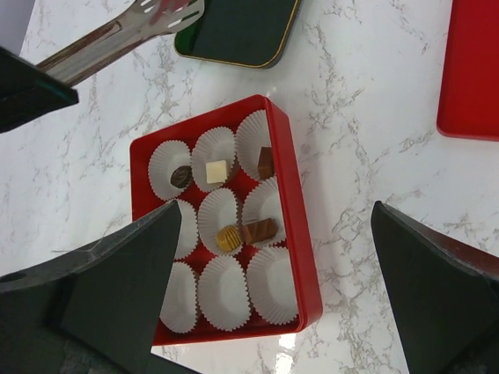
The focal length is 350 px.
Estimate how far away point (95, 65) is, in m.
0.311
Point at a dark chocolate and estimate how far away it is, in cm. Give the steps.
Pixel: (260, 231)
Edges: (241, 236), (277, 226)
Size in pixels = sqrt((277 - 241)^2 + (236 - 226)^2) = 37 px
Actual size: about 4.2 cm
Depth = focal length * actual size / size in pixels = 350 * 4.2 / 37 = 39.7 cm
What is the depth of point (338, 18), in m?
0.433
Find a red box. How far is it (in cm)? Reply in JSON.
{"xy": [228, 116], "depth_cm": 41.7}
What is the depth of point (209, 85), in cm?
49.3
